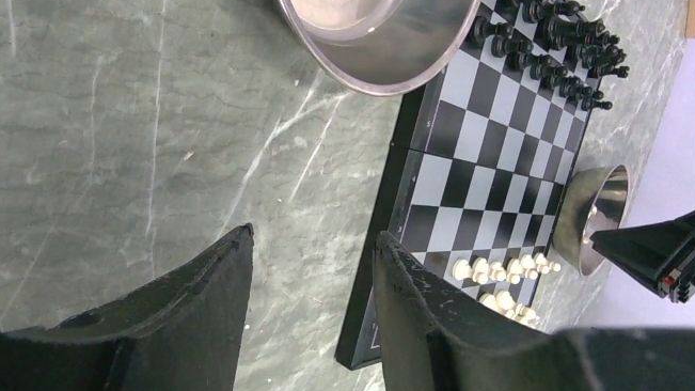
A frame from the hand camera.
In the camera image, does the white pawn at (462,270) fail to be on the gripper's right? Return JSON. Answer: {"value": "no"}
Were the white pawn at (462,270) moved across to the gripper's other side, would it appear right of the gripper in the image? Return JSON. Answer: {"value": "no"}
